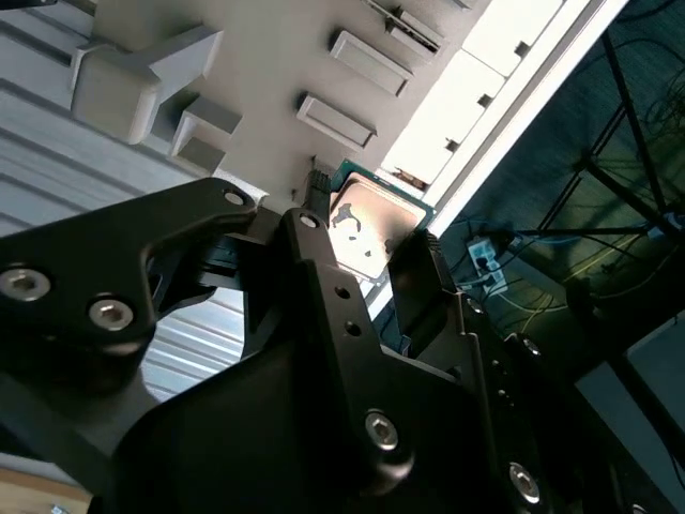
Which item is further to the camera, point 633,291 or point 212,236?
point 633,291

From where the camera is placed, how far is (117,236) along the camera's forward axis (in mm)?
78

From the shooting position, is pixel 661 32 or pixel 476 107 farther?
pixel 661 32

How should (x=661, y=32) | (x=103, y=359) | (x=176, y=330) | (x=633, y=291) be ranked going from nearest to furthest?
(x=103, y=359) → (x=176, y=330) → (x=661, y=32) → (x=633, y=291)

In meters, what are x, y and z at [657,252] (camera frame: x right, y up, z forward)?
(1.052, 0.008, 1.393)

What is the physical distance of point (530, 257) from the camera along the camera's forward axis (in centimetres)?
138.4

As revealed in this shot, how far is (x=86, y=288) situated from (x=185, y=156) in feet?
0.816

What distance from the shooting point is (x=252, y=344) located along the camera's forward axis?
0.104m

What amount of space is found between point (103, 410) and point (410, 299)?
9.9 centimetres

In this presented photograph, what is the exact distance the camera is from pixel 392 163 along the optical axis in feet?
1.114

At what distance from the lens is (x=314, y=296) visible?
0.084 m

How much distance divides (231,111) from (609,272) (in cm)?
151.1

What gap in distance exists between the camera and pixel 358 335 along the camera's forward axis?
0.081 metres

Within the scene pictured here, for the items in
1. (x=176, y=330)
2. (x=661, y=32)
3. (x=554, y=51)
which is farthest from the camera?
(x=661, y=32)

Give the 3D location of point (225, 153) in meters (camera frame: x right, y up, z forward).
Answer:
(-0.089, 0.078, 0.326)

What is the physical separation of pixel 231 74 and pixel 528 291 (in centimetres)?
141.1

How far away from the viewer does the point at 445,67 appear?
0.958 ft

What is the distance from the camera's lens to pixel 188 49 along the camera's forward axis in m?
0.228

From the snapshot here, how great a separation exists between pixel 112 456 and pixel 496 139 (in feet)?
1.081

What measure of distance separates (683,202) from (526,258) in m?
0.493

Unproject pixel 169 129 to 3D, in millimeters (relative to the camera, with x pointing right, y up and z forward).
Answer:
(-129, 94, 317)

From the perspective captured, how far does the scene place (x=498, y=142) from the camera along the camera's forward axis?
0.328m

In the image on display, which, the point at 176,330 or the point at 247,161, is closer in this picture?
the point at 247,161
